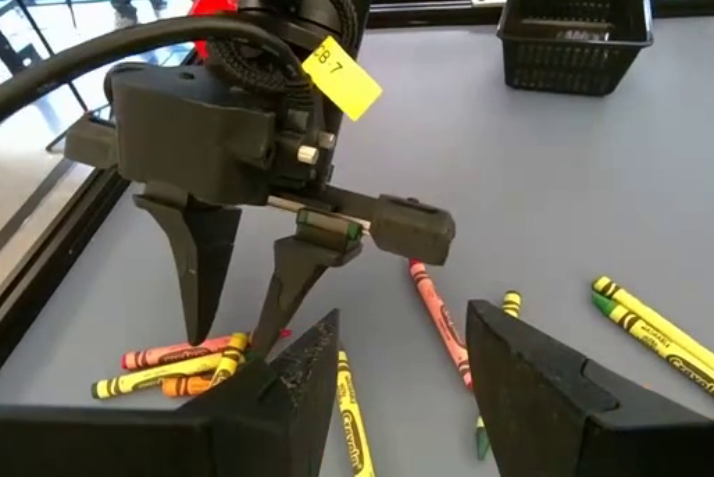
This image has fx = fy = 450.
Q: If a robot told to pick up whichever of the yellow tag near [336, 73] or the yellow-green crayon near [607, 288] is on the left grabbed the wrong one, which did it grab?
A: The yellow-green crayon
Q: A shout from the camera bounces off each object. Which of the yellow tag near [336, 73] or the red crayon near [432, 296] sends its echo back slower?
A: The red crayon
Q: Does the yellow tag near [336, 73] fail to be farther from the camera than the yellow-green crayon near [607, 288]?
A: Yes
Q: If the yellow crayon near [352, 419] started tipping sideways toward the yellow-green crayon near [607, 288], which side of the yellow crayon near [352, 419], right or left as the camera sees it, would need a brace?
A: Right
